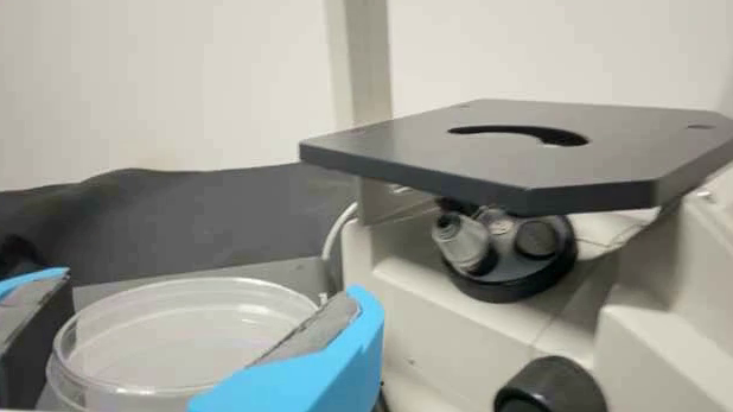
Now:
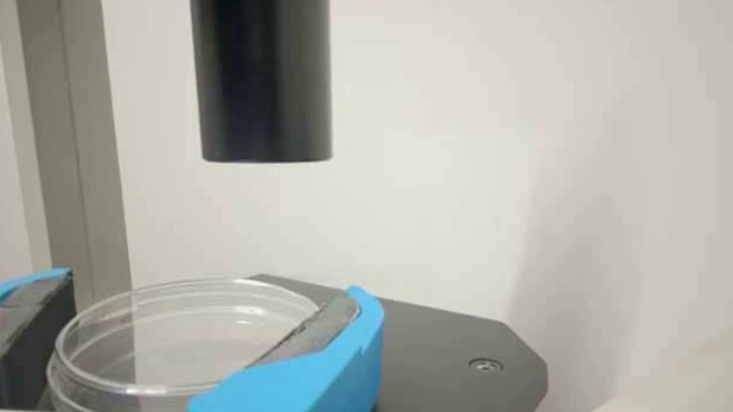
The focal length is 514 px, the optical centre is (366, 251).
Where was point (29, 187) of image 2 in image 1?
[336, 63]
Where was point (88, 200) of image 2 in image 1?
[371, 73]
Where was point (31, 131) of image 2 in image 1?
[343, 21]
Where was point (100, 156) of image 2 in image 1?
[379, 41]
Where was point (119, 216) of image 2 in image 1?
[386, 88]
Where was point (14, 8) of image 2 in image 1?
out of view
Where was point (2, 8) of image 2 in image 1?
out of view
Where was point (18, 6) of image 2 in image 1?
out of view
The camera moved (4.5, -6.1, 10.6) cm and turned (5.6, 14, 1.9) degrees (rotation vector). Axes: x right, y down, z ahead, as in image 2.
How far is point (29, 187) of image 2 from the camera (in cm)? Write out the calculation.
Same point in image 1: (336, 63)
Lens distortion: small
Without the rotation = (336, 63) rotated by (-5.6, -14, -1.9) degrees = (203, 114)
Disparity in x = 203 − 29 = 174 px
Pixels from centre = 203 − 366 = -163 px
Depth = (focal length × move right − pixels from centre × move ahead) ÷ disparity = (514 × 4.5 − (-163) × 10.6) ÷ 174 = (2313 − (-1727.8)) ÷ 174 = 4040.8 ÷ 174 = 23.2 cm
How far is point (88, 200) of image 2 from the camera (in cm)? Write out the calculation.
Same point in image 1: (371, 73)
Lens distortion: small
Without the rotation = (371, 73) rotated by (-5.6, -14, -1.9) degrees = (240, 126)
Disparity in x = 240 − 88 = 152 px
Pixels from centre = 240 − 366 = -126 px
Depth = (focal length × move right − pixels from centre × move ahead) ÷ disparity = (514 × 4.5 − (-126) × 10.6) ÷ 152 = (2313 − (-1335.6)) ÷ 152 = 3648.6 ÷ 152 = 24.0 cm
